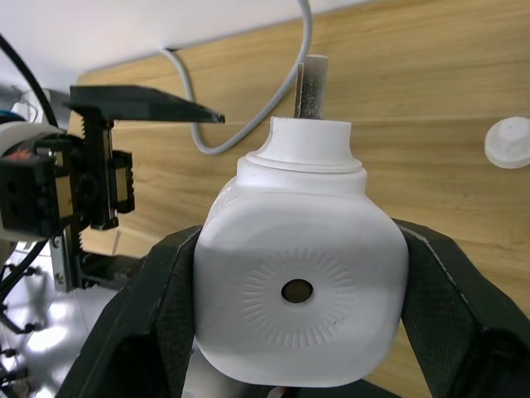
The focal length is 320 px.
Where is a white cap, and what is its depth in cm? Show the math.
Pixel: (508, 136)
Opposite edges: (507, 118), (507, 167)
Apparent span = 167 - 118 = 49 px
Real span ≈ 3.2 cm
Distance = focal length × real span / apparent span = 320 × 3.2 / 49 = 20.9 cm
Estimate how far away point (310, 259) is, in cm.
8.0
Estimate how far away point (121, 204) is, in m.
0.181
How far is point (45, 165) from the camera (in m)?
0.137
